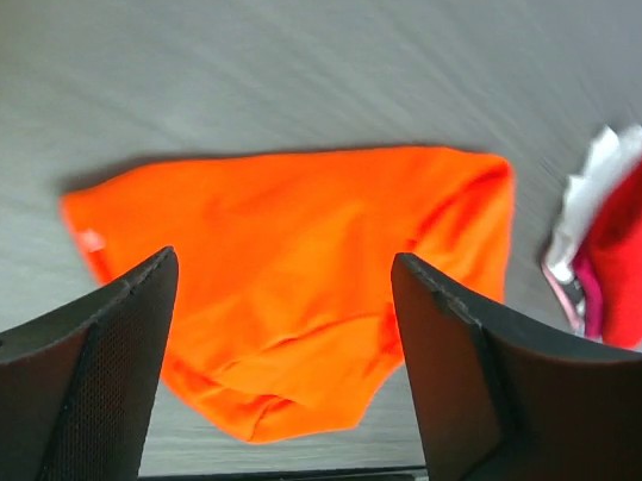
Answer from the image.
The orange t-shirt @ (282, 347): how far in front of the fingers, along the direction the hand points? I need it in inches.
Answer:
2.2 inches
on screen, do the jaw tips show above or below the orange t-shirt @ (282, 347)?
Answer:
above
